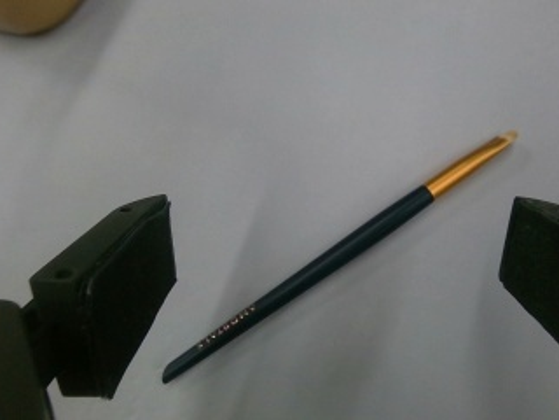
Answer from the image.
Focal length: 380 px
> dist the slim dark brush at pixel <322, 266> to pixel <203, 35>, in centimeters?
11.2 centimeters or so.
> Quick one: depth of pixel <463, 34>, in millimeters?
Somewhere near 155 millimeters.
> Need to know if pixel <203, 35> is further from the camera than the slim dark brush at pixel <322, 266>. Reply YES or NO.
YES
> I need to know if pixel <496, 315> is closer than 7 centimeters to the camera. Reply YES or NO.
NO
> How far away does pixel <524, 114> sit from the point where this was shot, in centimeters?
Around 14.3 centimeters.
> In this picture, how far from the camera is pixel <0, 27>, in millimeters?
Maybe 163 millimeters.
